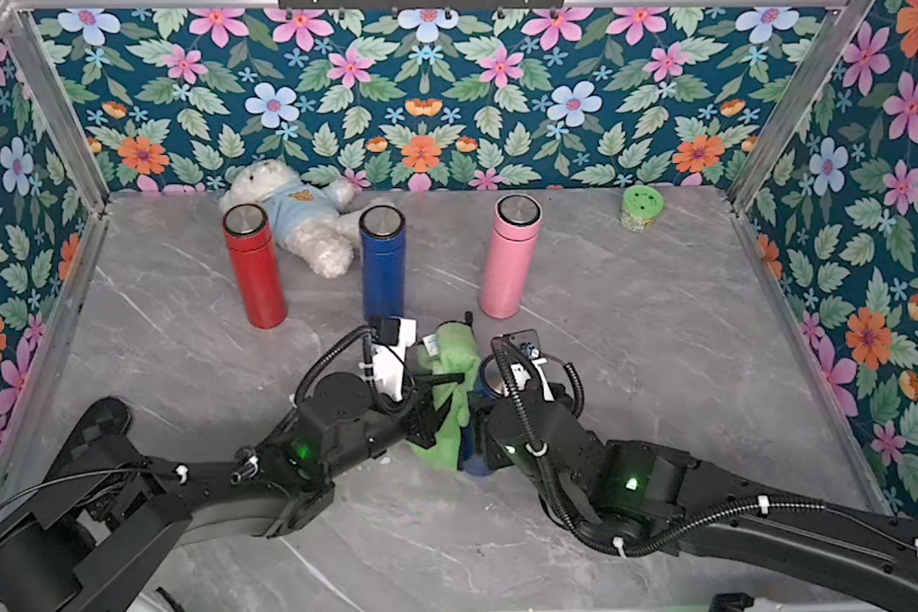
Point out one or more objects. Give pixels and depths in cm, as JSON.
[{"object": "red thermos", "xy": [251, 238], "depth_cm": 89.0}, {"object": "white teddy bear plush", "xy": [311, 221], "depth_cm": 107.8}]
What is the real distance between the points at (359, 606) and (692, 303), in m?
0.683
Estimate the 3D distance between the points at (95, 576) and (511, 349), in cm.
38.1
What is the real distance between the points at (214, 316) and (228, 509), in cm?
55.7
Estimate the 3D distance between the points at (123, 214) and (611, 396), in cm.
88.1
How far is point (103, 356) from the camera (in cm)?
103.1
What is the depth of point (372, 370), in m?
0.742
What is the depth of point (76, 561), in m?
0.449
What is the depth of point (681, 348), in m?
1.030
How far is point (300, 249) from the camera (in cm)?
104.9
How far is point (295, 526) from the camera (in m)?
0.664
